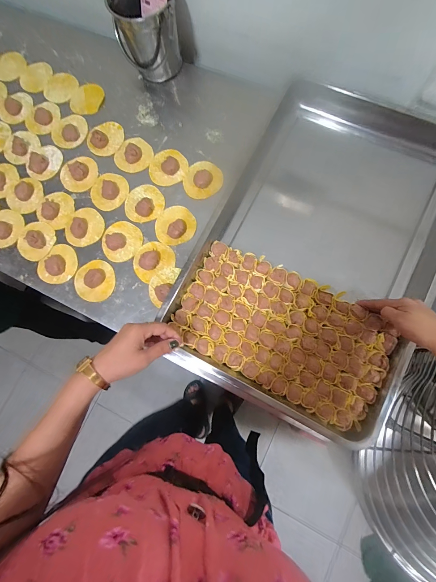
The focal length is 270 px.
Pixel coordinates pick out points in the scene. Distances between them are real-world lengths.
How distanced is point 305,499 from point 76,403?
1154 millimetres

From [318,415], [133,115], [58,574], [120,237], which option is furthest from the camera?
[133,115]

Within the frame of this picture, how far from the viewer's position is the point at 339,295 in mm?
471

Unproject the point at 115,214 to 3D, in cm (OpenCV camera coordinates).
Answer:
(-21.1, -15.8, 55.7)

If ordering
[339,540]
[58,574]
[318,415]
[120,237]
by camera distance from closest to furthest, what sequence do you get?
[58,574], [318,415], [120,237], [339,540]

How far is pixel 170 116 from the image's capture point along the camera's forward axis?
0.603 m

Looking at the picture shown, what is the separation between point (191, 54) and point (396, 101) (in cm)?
45.9

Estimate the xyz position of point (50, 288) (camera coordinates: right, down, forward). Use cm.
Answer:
(-33.0, -0.5, 53.3)

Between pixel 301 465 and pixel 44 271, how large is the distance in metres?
1.165

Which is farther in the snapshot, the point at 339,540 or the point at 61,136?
the point at 339,540

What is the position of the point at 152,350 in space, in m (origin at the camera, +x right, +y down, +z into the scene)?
(-0.092, 0.084, 0.380)

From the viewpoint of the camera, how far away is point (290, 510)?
106.0cm

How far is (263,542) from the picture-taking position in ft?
0.689

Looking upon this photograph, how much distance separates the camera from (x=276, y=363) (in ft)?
1.477

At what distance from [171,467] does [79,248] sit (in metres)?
0.433

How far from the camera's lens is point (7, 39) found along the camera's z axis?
0.655m

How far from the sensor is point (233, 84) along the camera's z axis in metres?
0.668

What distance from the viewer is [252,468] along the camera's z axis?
1.464 feet

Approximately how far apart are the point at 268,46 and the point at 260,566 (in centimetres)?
87.2

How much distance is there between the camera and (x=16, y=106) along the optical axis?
61.3cm

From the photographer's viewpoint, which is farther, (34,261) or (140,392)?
(140,392)

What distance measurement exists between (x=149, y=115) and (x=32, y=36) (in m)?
0.370

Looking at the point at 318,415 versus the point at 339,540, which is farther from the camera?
the point at 339,540
